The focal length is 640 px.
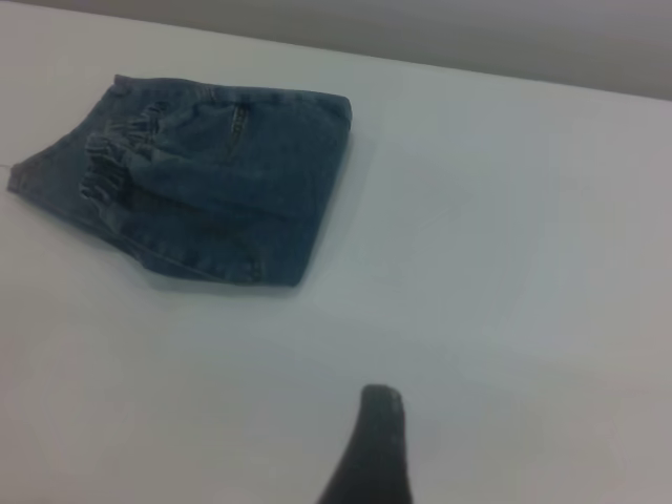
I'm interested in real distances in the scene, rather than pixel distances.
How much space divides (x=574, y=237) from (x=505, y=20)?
1.097 ft

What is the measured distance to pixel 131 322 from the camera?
508mm

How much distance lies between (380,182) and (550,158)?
0.560 feet

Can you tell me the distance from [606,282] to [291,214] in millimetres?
270

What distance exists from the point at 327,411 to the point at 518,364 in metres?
0.15

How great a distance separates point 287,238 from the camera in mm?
552

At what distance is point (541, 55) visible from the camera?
2.567 ft

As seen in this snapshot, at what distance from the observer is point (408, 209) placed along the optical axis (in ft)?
1.91

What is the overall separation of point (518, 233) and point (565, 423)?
6.97 inches

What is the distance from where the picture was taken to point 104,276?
53.6 centimetres

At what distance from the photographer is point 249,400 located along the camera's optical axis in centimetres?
46.5

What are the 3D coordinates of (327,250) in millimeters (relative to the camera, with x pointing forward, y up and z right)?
(552, 7, -2)

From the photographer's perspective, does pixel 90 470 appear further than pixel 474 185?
No

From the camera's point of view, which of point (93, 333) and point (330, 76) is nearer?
point (93, 333)

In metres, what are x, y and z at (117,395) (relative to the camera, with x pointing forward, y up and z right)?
(0.469, -0.100, -0.155)

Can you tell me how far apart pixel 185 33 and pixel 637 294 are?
58.3 cm

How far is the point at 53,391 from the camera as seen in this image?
47.1 centimetres

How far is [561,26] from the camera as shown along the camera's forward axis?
753mm

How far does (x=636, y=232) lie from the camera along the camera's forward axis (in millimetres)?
564

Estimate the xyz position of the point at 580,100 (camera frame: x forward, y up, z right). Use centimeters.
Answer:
(68.7, 16.9, 26.7)

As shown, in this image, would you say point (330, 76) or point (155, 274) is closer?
point (155, 274)
